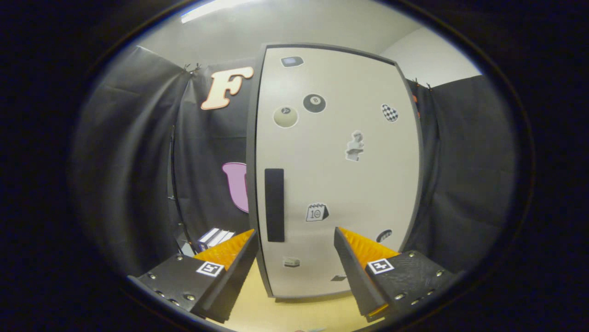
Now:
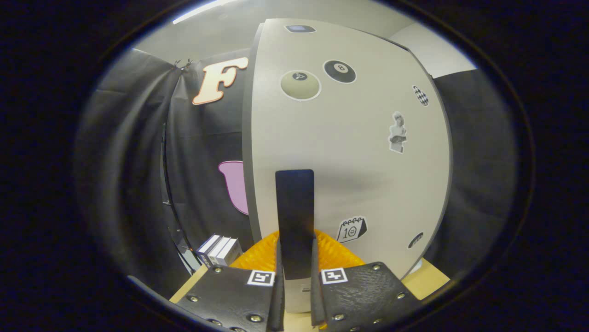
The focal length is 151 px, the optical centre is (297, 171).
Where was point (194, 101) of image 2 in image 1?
[202, 106]
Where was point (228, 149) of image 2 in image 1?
[231, 152]
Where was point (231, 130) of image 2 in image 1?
[235, 135]
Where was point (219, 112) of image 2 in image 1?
[225, 117]
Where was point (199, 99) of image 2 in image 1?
[206, 104]
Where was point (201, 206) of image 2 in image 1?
[204, 202]
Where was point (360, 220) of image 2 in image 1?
[323, 206]
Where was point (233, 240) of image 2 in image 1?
[231, 234]
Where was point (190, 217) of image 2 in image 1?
[193, 212]
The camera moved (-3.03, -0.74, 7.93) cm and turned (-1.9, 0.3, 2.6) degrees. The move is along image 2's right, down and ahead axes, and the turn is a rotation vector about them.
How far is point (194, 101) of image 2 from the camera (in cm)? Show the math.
In image 1: (202, 106)
Lens distortion: too large to triangulate
Depth ≈ 55.2 cm
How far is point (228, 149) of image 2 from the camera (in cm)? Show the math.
In image 1: (231, 152)
Lens distortion: too large to triangulate
Depth ≈ 60.6 cm
